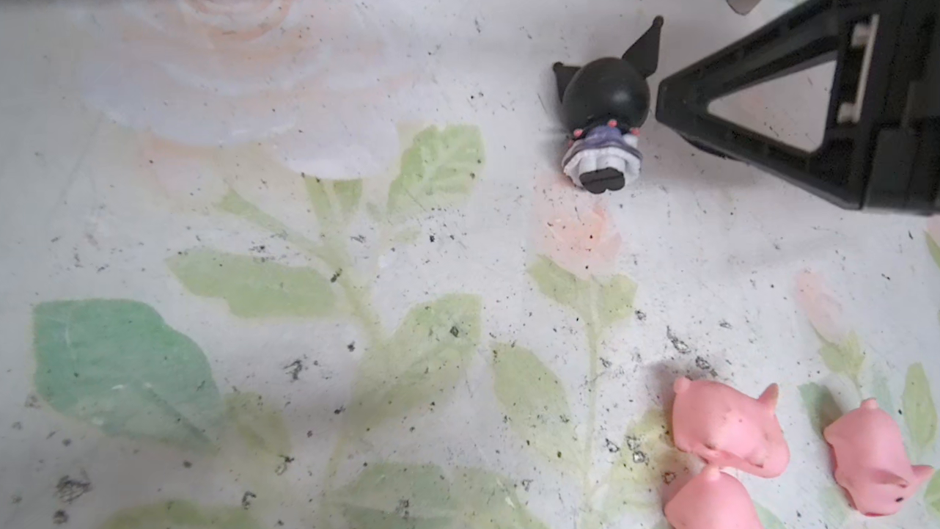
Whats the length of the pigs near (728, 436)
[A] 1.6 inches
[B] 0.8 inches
A
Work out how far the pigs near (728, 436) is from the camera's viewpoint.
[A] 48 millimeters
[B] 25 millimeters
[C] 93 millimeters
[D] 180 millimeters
D
